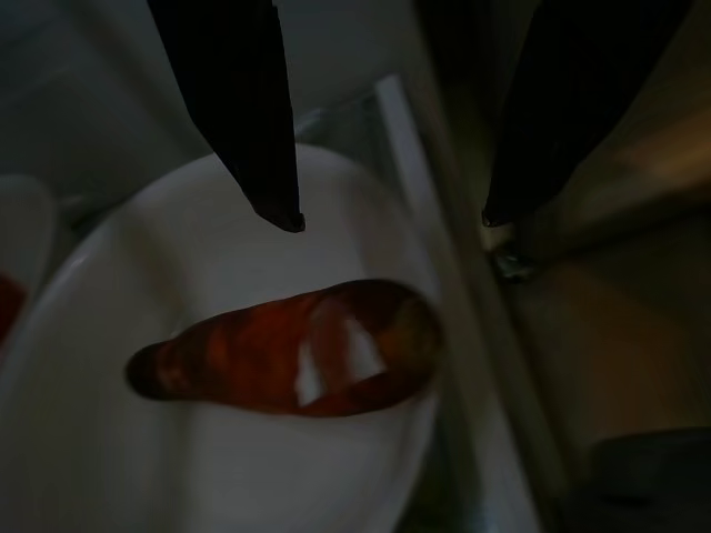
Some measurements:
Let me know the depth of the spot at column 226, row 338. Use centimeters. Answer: 16.5 cm
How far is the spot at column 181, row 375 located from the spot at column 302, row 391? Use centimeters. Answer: 6.4 cm
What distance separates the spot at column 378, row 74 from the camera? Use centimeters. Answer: 26.4 cm
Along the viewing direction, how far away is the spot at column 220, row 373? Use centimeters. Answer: 16.3 cm
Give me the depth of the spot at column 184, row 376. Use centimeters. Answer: 17.2 cm
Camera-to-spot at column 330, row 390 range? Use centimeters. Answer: 12.8 cm
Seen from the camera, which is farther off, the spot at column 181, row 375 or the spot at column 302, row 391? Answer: the spot at column 181, row 375
